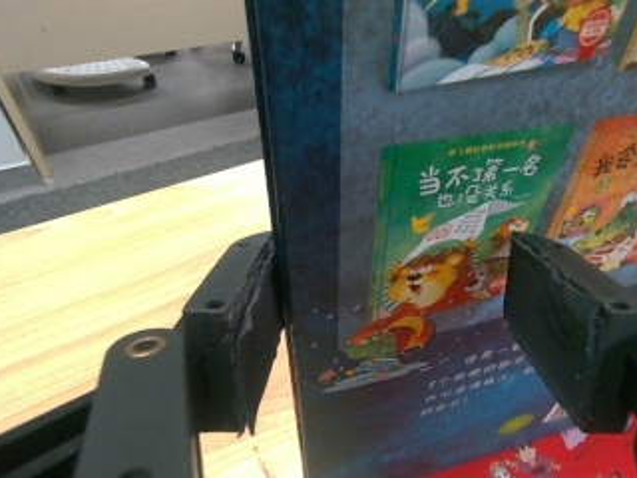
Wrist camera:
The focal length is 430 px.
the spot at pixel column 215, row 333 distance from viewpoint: 3 in
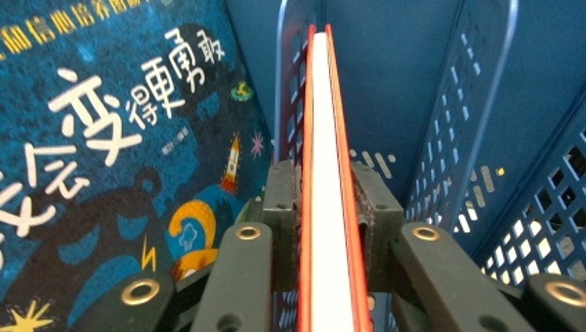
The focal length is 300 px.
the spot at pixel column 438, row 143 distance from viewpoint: 7 in
